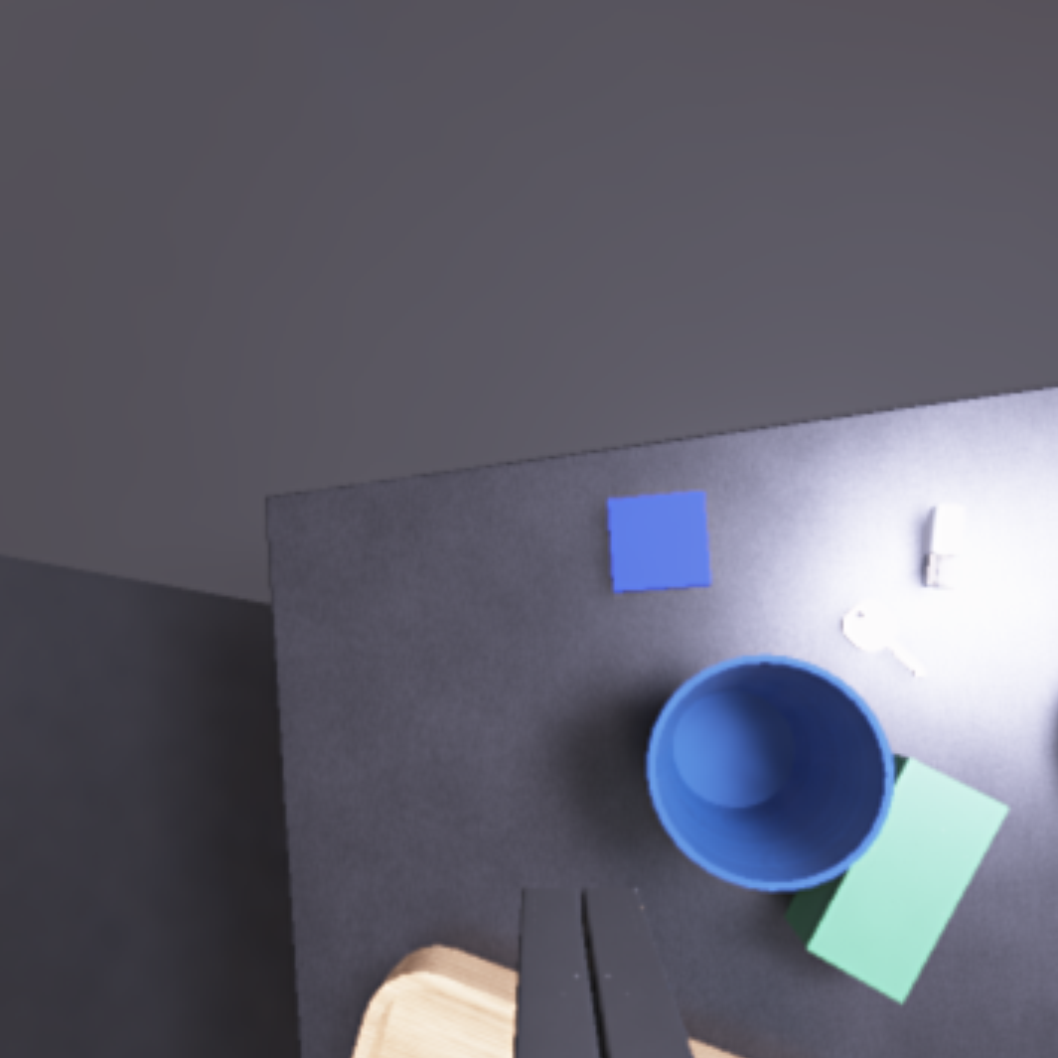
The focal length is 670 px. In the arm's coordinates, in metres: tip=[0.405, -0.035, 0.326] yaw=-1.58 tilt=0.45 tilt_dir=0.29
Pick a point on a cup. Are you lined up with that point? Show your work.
Cup: pixel (770, 773)
Going straight down, the gripper lands at: (597, 739)
Gap right in the image ≈ 0.084 m
Gap up in the image ≈ -0.015 m
Image right, in the arm's axes = (cos(yaw), sin(yaw)) = (cos(-1.58), sin(-1.58)) = (-0.009, -1.000)
Image up, in the arm's axes = (-sin(yaw), cos(yaw)) = (1.000, -0.009)
Move = gap right · image right + gap up · image up = 0.084 · (-0.009, -1.000) + (-0.015) · (1.000, -0.009) = (-0.016, -0.084) m
Goal = tip + move = (0.405, -0.035) + (-0.016, -0.084) = (0.389, -0.119) m
Distance to move = √((-0.016)² + (-0.084)²) = 0.086 m
Lined up (within 0.02 m)? 0.086 ≥ 0.02, so no
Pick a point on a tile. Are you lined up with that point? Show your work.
Tile: pixel (660, 543)
Going straight down, the gripper lands at: (597, 739)
Gap right in the image ≈ 0.034 m
Gap up in the image ≈ 0.100 m
Image right, in the arm's axes = (cos(yaw), sin(yaw)) = (cos(-1.58), sin(-1.58)) = (-0.009, -1.000)
Image up, in the arm's axes = (-sin(yaw), cos(yaw)) = (1.000, -0.009)
Move = gap right · image right + gap up · image up = 0.034 · (-0.009, -1.000) + 0.100 · (1.000, -0.009) = (0.100, -0.035) m
Goal = tip + move = (0.405, -0.035) + (0.100, -0.035) = (0.505, -0.070) m
Distance to move = √(0.100² + (-0.035)²) = 0.106 m
Lined up (within 0.02 m)? 0.106 ≥ 0.02, so no
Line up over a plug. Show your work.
Plug: pixel (943, 546)
Going straight down, the gripper lands at: (597, 739)
Gap right in the image ≈ 0.163 m
Gap up in the image ≈ 0.093 m
Image right, in the arm's axes = (cos(yaw), sin(yaw)) = (cos(-1.58), sin(-1.58)) = (-0.009, -1.000)
Image up, in the arm's axes = (-sin(yaw), cos(yaw)) = (1.000, -0.009)
Move = gap right · image right + gap up · image up = 0.163 · (-0.009, -1.000) + 0.093 · (1.000, -0.009) = (0.092, -0.164) m
Goal = tip + move = (0.405, -0.035) + (0.092, -0.164) = (0.497, -0.199) m
Distance to move = √(0.092² + (-0.164)²) = 0.188 m
Already lined up (within 0.02 m)? 0.188 ≥ 0.02, so no
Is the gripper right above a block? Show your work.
Block: pixel (901, 880)
Going straight down, the gripper lands at: (597, 739)
Gap right in the image ≈ 0.128 m
Gap up in the image ≈ -0.055 m
Image right, in the arm's axes = (cos(yaw), sin(yaw)) = (cos(-1.58), sin(-1.58)) = (-0.009, -1.000)
Image up, in the arm's axes = (-sin(yaw), cos(yaw)) = (1.000, -0.009)
Move = gap right · image right + gap up · image up = 0.128 · (-0.009, -1.000) + (-0.055) · (1.000, -0.009) = (-0.056, -0.128) m
Goal = tip + move = (0.405, -0.035) + (-0.056, -0.128) = (0.349, -0.163) m
Distance to move = √((-0.056)² + (-0.128)²) = 0.140 m
Lined up (within 0.02 m)? 0.140 ≥ 0.02, so no
